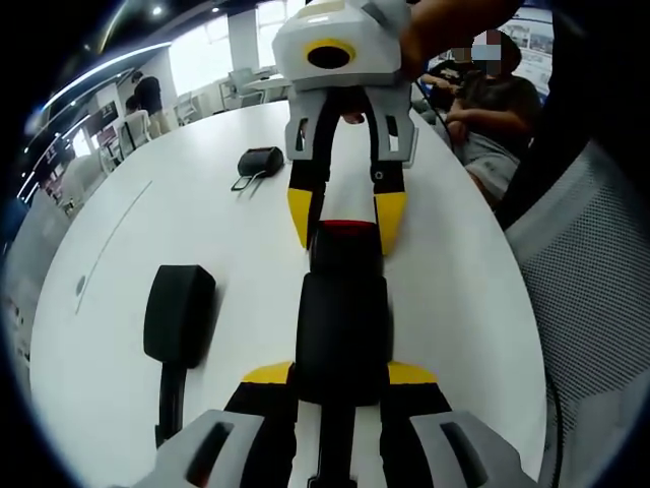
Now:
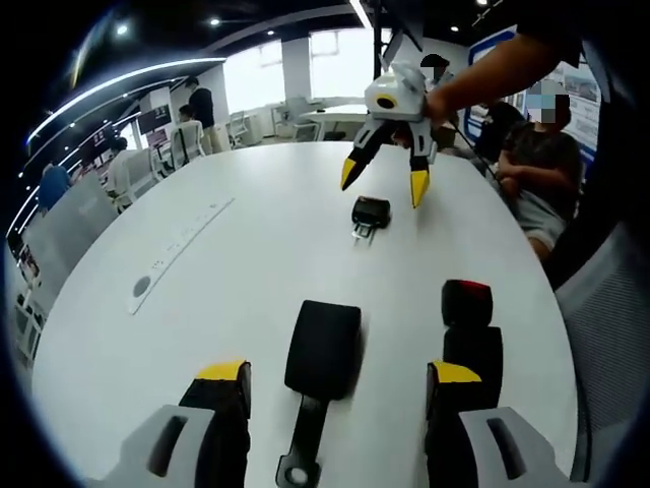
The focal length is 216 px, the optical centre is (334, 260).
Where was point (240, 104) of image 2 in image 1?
[187, 85]
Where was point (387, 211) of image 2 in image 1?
[276, 159]
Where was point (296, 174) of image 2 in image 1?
[210, 143]
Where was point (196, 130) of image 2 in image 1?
[142, 120]
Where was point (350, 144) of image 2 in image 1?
[276, 104]
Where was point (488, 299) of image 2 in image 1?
[370, 236]
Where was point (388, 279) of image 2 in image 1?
[260, 228]
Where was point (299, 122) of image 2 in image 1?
[243, 92]
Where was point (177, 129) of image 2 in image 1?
[123, 123]
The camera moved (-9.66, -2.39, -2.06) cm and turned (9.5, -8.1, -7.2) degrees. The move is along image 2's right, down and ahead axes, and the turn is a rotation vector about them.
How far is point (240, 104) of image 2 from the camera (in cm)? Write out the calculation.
In image 1: (187, 85)
Lens distortion: too large to triangulate
Depth by eye ≈ 360.1 cm
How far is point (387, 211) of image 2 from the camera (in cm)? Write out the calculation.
In image 1: (276, 159)
Lens distortion: too large to triangulate
Depth by eye ≈ 28.8 cm
